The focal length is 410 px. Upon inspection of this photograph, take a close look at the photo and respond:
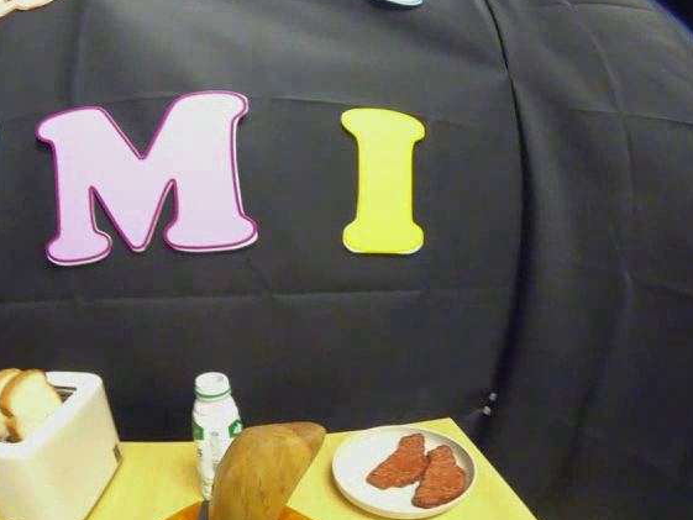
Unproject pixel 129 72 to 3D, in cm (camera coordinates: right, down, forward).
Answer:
(-35.1, -41.3, 57.2)

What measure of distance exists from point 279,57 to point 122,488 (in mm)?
866

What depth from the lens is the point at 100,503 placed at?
355 millimetres

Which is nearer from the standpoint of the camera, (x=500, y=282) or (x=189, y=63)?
(x=189, y=63)

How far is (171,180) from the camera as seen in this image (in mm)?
609

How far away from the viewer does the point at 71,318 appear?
55.7 centimetres

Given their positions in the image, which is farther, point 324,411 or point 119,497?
point 324,411

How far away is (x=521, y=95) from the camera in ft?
2.71

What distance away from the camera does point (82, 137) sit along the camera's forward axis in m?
0.55

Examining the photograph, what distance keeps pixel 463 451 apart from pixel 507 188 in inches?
24.35

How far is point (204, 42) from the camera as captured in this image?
61.4cm

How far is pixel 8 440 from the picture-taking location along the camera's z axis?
0.887ft

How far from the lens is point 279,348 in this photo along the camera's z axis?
686 millimetres

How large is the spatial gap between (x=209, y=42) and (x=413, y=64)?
16.02 inches

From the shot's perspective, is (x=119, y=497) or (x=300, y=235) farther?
(x=300, y=235)

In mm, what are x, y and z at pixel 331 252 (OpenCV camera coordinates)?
(-25, -15, 706)

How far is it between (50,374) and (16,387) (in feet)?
0.47

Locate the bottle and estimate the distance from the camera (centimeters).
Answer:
(215,424), 39.1 centimeters
